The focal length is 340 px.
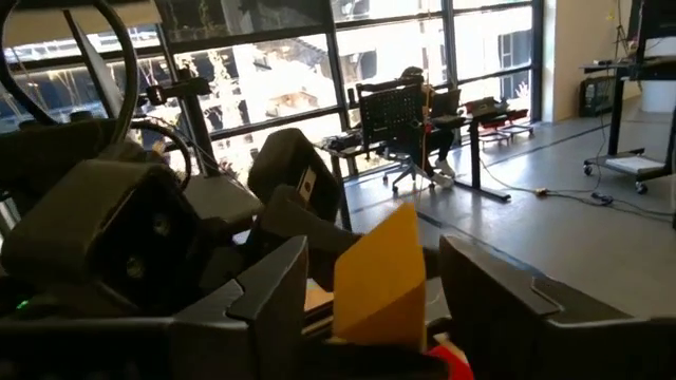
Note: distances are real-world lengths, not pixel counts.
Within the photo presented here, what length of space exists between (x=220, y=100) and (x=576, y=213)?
11.648ft

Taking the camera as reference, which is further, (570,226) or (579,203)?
(579,203)

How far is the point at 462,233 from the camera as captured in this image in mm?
2660

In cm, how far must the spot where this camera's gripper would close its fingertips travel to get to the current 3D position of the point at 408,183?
385.4

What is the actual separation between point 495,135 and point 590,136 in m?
1.116

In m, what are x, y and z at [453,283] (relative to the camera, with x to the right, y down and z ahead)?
(0.030, 0.025, 0.093)

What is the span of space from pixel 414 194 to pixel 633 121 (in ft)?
10.116

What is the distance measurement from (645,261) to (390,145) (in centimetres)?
171.4

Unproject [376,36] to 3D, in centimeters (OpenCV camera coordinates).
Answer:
(39.3, -190.2, 419.1)

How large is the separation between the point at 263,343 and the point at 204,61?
4.100m

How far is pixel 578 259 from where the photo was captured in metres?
2.112

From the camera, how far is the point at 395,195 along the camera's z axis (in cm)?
364.0

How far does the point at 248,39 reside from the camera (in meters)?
3.712

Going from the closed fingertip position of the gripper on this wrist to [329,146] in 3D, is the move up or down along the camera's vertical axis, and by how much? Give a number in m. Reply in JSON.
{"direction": "up", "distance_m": 0.387}

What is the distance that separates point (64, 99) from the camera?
3.233 meters

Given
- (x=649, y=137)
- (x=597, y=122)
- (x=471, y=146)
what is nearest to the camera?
(x=471, y=146)

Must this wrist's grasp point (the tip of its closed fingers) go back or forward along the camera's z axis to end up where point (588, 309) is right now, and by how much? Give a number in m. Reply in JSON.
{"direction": "back", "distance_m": 0.049}

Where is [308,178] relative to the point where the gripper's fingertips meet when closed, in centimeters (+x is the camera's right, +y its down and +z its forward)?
(-3.2, -2.6, 9.8)

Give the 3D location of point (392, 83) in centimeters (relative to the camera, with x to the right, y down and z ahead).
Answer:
(33.3, -74.8, 238.4)

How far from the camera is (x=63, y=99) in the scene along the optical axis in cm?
323.0

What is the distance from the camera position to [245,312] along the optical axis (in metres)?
0.062

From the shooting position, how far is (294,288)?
0.284ft

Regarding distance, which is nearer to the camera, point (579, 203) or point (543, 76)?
point (579, 203)

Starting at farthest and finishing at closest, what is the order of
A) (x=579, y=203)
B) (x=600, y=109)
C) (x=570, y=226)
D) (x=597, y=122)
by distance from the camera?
1. (x=600, y=109)
2. (x=597, y=122)
3. (x=579, y=203)
4. (x=570, y=226)

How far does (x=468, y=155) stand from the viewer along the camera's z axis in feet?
13.955

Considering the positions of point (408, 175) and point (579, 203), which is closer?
point (579, 203)

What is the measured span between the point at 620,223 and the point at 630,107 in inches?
138.27
